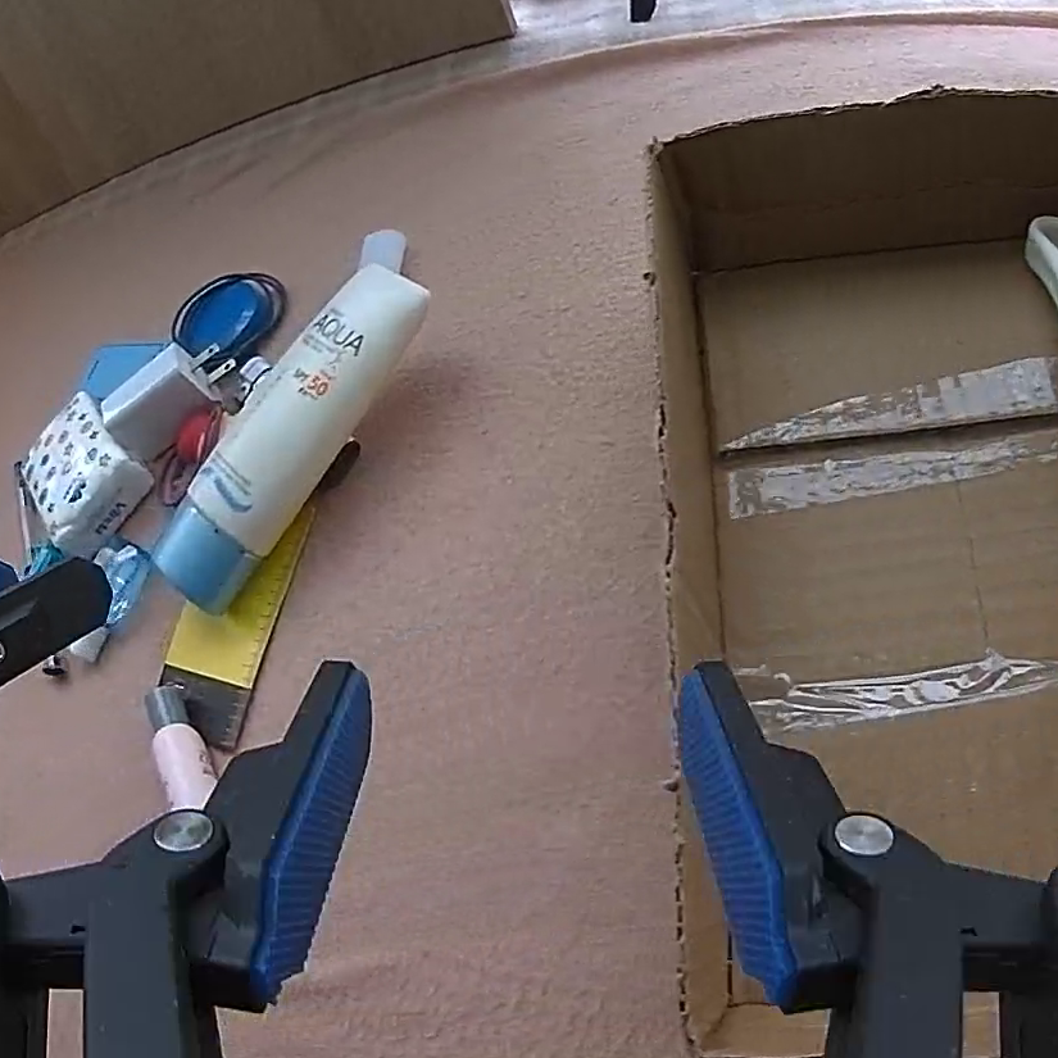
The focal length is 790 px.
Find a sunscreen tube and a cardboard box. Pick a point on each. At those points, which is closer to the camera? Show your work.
Sunscreen tube: at (277, 446), depth ≈ 27.0 cm
Cardboard box: at (876, 423), depth ≈ 23.0 cm
Compare the depths: 23.0 < 27.0
Answer: cardboard box
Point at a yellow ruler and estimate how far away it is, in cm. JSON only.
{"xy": [213, 654], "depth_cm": 27.8}
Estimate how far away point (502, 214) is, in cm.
34.2
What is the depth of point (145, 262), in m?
0.439
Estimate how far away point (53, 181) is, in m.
0.538
